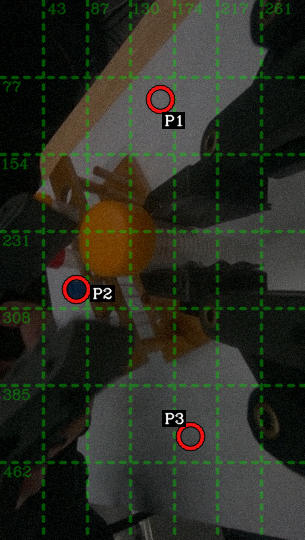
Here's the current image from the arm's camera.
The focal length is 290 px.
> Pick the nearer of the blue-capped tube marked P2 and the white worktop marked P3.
the blue-capped tube
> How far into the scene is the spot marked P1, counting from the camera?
~13.5 inches
